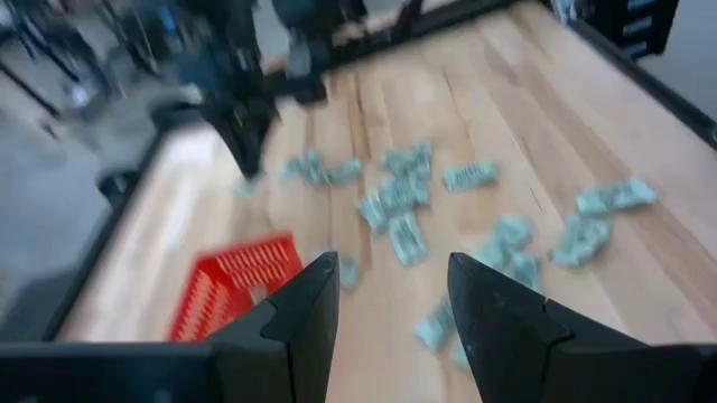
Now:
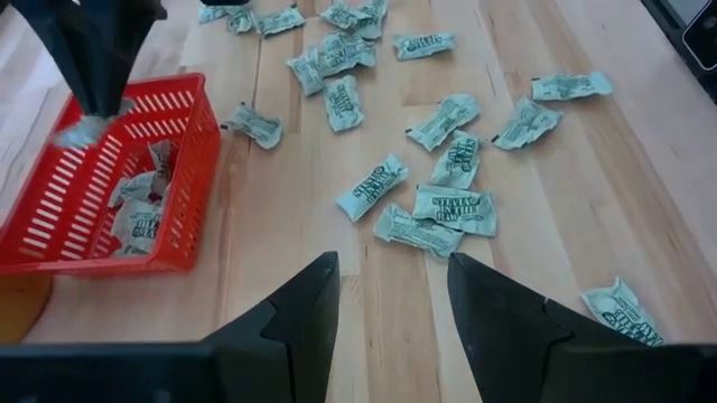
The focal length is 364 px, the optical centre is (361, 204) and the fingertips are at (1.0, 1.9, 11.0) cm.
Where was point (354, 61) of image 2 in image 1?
[411, 198]
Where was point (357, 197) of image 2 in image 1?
[432, 326]
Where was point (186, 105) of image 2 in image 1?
[277, 257]
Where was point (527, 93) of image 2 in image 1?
[573, 209]
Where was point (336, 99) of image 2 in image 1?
[400, 234]
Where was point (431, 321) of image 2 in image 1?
out of view
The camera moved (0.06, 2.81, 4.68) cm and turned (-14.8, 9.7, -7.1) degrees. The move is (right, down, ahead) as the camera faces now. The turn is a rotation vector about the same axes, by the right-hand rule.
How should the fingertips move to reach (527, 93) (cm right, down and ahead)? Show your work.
Same point in image 1: (573, 209)
Lens distortion: small
With the camera's turn undone = (573, 209) rotated by (14.8, -9.7, 7.1) degrees = (504, 138)
Parallax in y = 138 − 93 = 45 px
Pixels from centre = 138 − 204 = -66 px
Depth = (focal length × move down − pixels from centre × move ahead) ÷ parallax = (364 × 2.81 − (-66) × 4.68) ÷ 45 = (1022.84 − (-308.88)) ÷ 45 = 1331.72 ÷ 45 = 29.6 cm
Right of the camera = (x − centre x) × depth ÷ focal length = (527 − 361) × 29.6 ÷ 364 = 13.5 cm
Down from the camera = (y − centre y) × depth ÷ focal length = (93 − 204) × 29.6 ÷ 364 = -9.0 cm
From the fingertips = (right, down, depth) − fingertips = (13.5, -9.0, 29.6) − (1.0, 1.9, 11.0) = (12.5, -10.9, 18.6) cm
If I closed now, would that point be between the fingertips? no
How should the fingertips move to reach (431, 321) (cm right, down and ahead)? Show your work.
Same point in image 1: out of view, so can't triangulate
Depth by eye ≈ 22.1 cm
Right of the camera = (x − centre x) × depth ÷ focal length = (431 − 361) × 22.1 ÷ 364 = 4.2 cm
Down from the camera = (y − centre y) × depth ÷ focal length = (321 − 204) × 22.1 ÷ 364 = 7.1 cm
From the fingertips = (right, down, depth) − fingertips = (4.2, 7.1, 22.1) − (1.0, 1.9, 11.0) = (3.2, 5.2, 11.1) cm
If I closed now, would that point be between the fingertips? no
